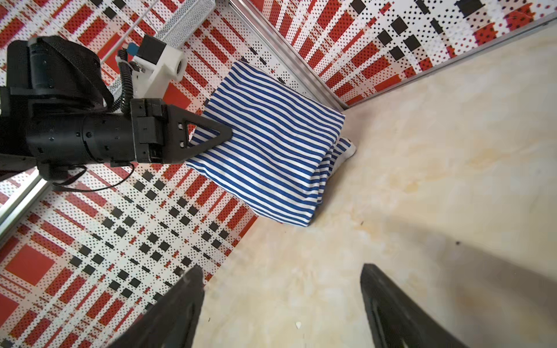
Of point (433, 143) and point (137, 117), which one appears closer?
point (433, 143)

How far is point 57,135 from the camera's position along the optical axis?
20.8 centimetres

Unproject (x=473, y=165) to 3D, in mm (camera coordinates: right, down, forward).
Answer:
(137, -3, 139)

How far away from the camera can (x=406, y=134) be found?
0.224 metres

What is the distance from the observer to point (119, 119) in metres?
0.226

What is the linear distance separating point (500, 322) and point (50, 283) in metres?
0.768

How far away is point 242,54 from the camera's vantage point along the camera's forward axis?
0.520m

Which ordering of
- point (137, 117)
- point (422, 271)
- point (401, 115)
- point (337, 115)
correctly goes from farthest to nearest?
1. point (337, 115)
2. point (401, 115)
3. point (137, 117)
4. point (422, 271)

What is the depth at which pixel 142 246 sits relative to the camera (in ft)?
1.638

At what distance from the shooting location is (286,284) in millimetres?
224

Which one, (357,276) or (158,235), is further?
(158,235)

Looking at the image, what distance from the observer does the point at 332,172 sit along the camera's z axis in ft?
1.015

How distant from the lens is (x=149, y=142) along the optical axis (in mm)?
212

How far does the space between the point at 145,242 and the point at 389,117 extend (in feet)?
1.971

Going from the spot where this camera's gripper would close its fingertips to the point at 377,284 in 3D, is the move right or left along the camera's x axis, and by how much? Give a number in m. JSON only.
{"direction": "right", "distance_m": 0.041}

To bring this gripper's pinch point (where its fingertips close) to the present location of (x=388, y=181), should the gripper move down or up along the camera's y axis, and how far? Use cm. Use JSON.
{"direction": "up", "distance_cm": 3.9}

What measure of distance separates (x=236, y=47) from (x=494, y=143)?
1.790ft

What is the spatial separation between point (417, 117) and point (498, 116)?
3.22 inches

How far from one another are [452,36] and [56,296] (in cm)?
92.1

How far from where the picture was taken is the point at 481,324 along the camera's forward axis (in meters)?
0.089

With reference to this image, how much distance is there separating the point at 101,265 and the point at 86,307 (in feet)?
0.331

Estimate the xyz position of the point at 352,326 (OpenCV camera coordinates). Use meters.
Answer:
(0.049, 0.101, 0.135)

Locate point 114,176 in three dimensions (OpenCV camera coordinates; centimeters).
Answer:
(-40.7, 1.6, 47.6)

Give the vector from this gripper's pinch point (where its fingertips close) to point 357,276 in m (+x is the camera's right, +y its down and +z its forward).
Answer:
(0.062, 0.030, 0.063)

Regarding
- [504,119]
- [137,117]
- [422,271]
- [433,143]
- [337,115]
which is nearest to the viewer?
[422,271]

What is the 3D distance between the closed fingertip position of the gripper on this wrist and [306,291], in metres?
0.117

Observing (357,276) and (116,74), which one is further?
(116,74)
